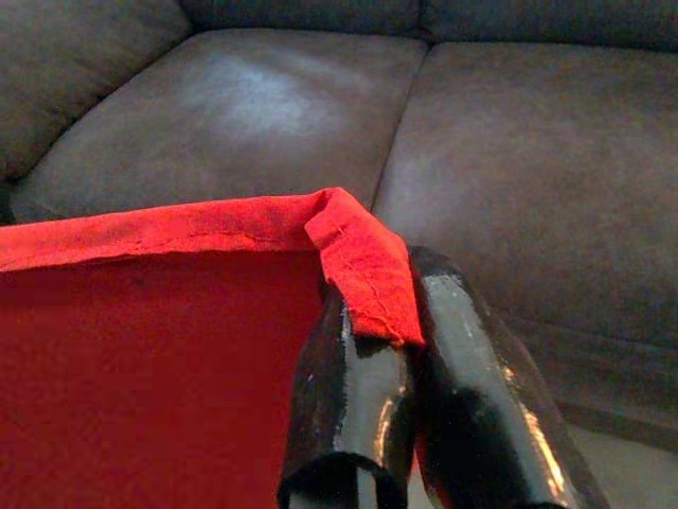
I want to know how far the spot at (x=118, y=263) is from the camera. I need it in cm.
10.5
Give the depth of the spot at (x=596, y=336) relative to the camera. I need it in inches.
16.0
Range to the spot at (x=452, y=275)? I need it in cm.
7.4
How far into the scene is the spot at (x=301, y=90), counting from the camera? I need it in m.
0.585
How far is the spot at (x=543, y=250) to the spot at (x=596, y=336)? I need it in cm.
9.6
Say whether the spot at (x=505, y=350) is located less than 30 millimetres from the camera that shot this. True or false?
False
